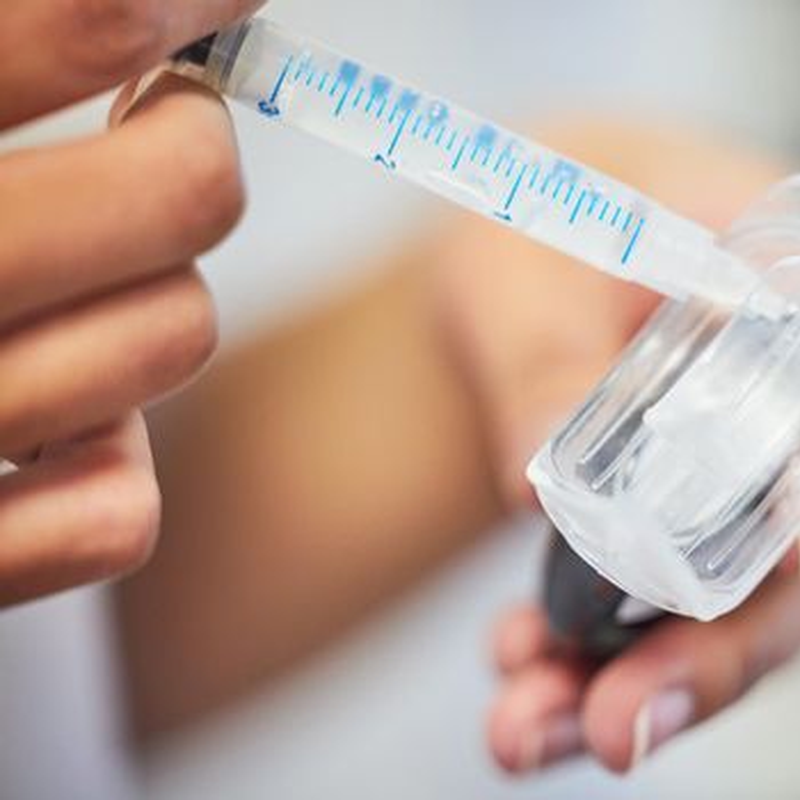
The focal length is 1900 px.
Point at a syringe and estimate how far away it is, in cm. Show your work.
Location: (467, 161)
Edge pixels: (202, 42), (750, 289)
Apparent size = sqrt((750 - 202)^2 + (289 - 42)^2) = 601 px
Real size ≈ 7.8 cm
Depth = focal length * real size / apparent size = 1900 * 7.8 / 601 = 24.7 cm
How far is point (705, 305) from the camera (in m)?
0.26
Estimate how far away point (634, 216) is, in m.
0.25
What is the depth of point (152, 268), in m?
0.23
